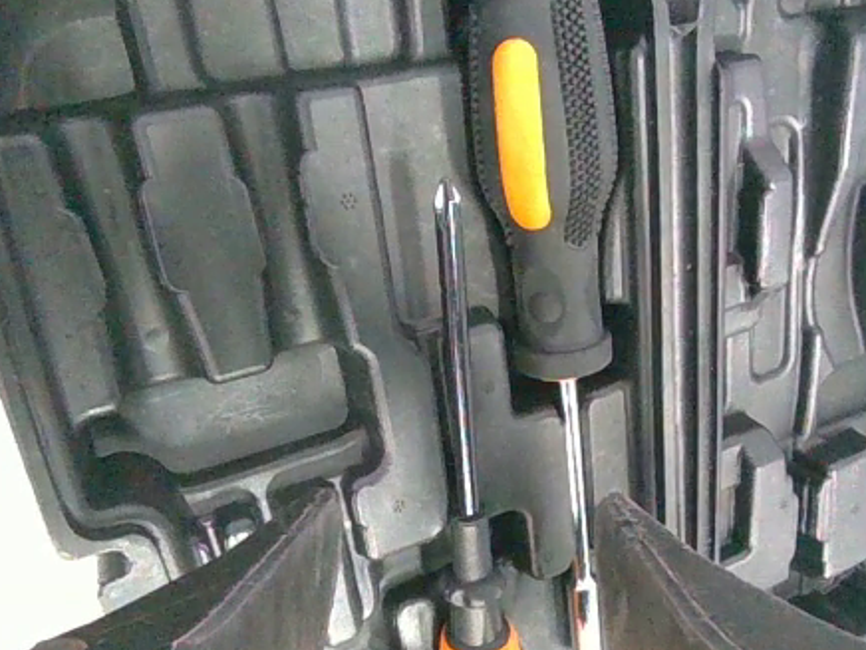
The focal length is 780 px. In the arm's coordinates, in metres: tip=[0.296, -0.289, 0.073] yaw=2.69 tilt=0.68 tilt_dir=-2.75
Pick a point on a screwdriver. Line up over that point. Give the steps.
Screwdriver: pixel (543, 108)
Spot straight below the gripper: (391, 440)
Offset right in the image ≈ 0.032 m
Offset up in the image ≈ 0.071 m
Image right, in the arm's axes = (cos(yaw), sin(yaw)) = (cos(2.69), sin(2.69)) = (-0.900, 0.436)
Image up, in the arm's axes = (-sin(yaw), cos(yaw)) = (-0.436, -0.900)
Move = offset right · image right + offset up · image up = 0.032 · (-0.900, 0.436) + 0.071 · (-0.436, -0.900) = (-0.060, -0.050) m
New position = tip + move = (0.296, -0.289) + (-0.060, -0.050) = (0.236, -0.339) m
Distance to move = √((-0.060)² + (-0.050)²) = 0.078 m
Lined up to begin with (within 0.02 m)? 0.078 ≥ 0.02, so no
